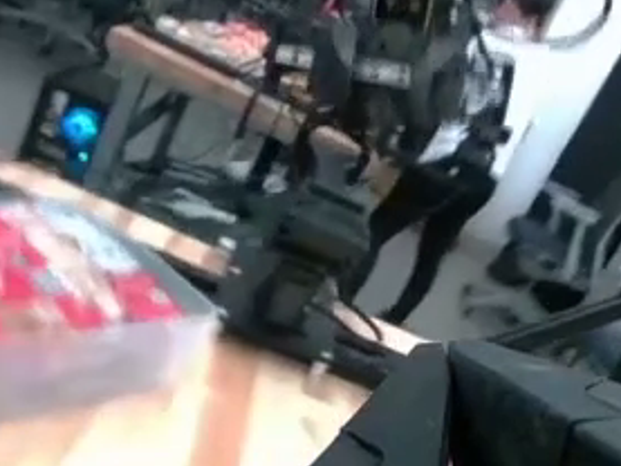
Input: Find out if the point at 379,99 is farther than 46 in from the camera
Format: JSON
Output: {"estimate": false}
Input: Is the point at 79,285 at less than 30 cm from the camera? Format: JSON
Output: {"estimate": false}
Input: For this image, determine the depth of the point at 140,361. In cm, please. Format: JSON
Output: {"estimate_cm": 56.9}
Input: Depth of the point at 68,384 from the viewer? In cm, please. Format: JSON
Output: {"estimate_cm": 52.2}
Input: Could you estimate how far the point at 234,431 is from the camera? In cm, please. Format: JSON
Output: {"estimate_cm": 60.6}
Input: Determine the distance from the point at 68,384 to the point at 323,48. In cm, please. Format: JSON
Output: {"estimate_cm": 32.2}
